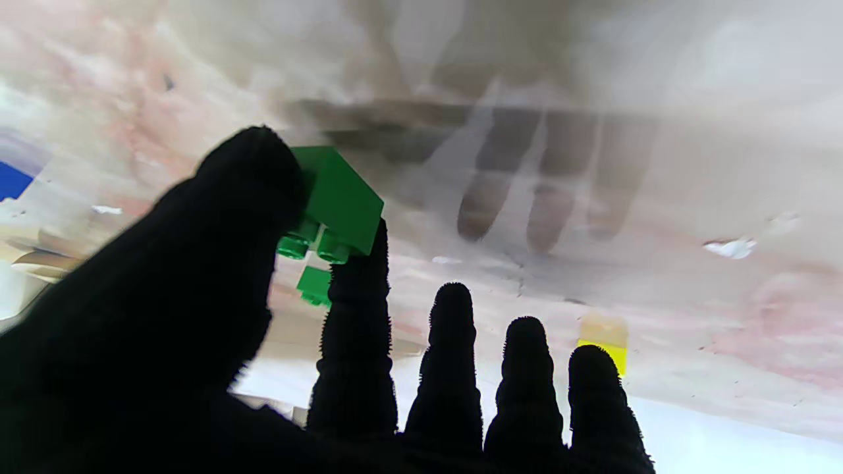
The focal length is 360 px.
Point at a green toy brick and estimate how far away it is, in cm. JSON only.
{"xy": [314, 282], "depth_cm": 26.8}
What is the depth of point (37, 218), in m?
0.39
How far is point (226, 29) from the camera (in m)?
0.08
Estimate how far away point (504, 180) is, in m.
0.11
